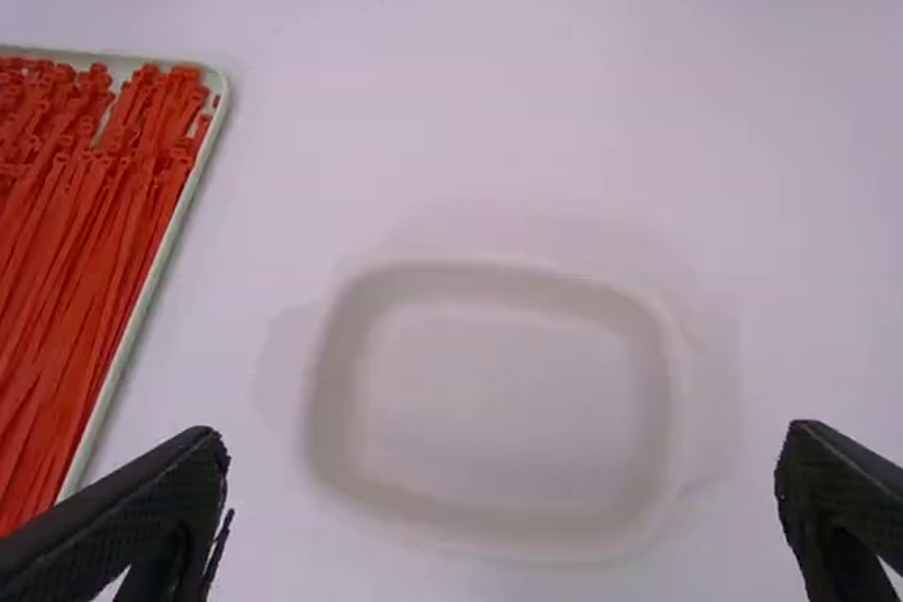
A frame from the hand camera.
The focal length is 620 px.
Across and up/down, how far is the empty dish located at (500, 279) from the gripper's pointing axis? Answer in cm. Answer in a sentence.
The sideways and vertical offset from the gripper's axis to the empty dish located at (500, 279) is 0.3 cm to the left and 10.1 cm down.

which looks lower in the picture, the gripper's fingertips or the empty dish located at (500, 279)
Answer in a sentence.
In the picture, the gripper's fingertips appear lower than the empty dish located at (500, 279).

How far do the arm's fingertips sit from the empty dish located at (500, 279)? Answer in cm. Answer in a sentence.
Right now, the empty dish located at (500, 279) is 25.1 cm from the gripper tips.

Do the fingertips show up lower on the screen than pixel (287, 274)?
Yes.

